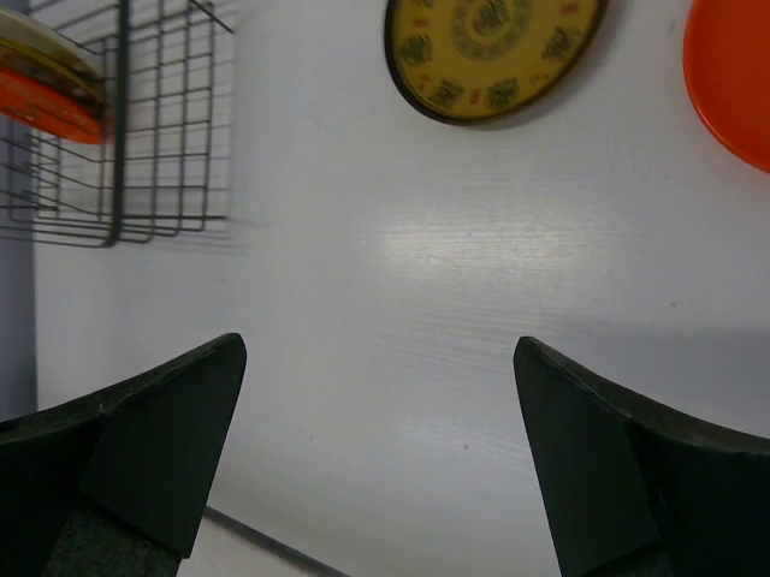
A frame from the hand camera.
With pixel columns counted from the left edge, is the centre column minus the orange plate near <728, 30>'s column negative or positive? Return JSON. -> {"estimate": "negative"}
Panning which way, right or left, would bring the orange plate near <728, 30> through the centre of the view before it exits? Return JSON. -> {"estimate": "right"}
